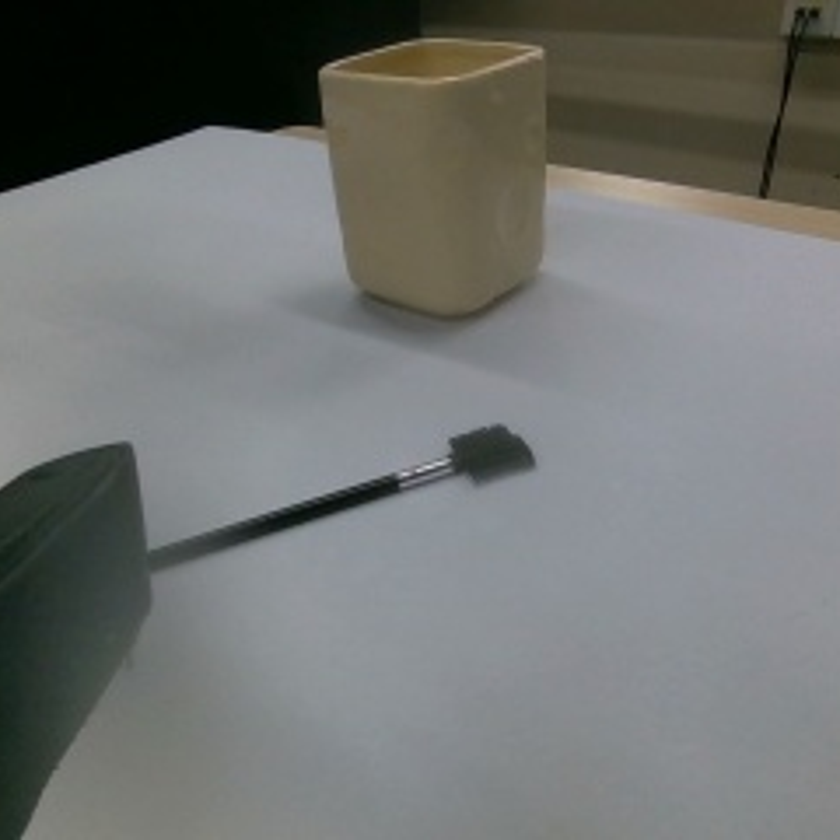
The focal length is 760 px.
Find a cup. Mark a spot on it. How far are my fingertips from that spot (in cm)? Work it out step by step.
Where the fingertips would meet: pixel (503, 461), depth ≈ 11.2 cm
Cup: pixel (439, 166), depth ≈ 31.8 cm
Forward = object depth - fingertip depth = 31.8 - 11.2 = 20.6 cm
Right of the fingertips ≈ -1.0 cm
Down from the fingertips ≈ -11.1 cm
Total distance = √(forward² + right² + down²) = √(20.6² + (-1.0)² + (-11.1)²) = 23.4 cm
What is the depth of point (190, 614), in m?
0.228
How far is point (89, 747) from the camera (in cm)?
19.4
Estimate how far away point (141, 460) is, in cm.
29.3
